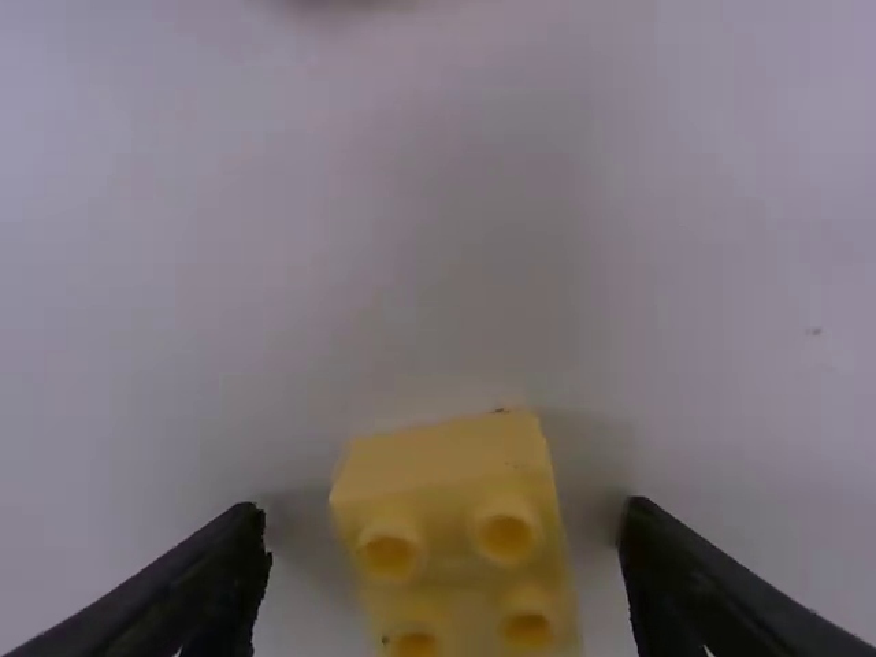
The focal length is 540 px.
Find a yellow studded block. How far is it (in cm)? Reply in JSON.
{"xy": [472, 527], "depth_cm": 7.4}
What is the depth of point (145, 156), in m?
0.08
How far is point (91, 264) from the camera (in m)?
0.09
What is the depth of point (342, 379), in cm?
9.0
